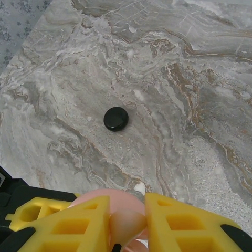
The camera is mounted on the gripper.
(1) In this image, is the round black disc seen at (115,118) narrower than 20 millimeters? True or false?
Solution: False
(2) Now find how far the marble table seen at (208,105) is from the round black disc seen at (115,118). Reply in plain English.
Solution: The distance separating the round black disc seen at (115,118) and the marble table seen at (208,105) is roughly 168 millimeters.
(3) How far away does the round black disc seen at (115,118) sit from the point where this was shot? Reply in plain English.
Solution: Measured from the camera, the round black disc seen at (115,118) is 387 millimeters away.
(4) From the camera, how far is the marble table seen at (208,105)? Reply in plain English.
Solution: The depth of the marble table seen at (208,105) is 353 millimeters.
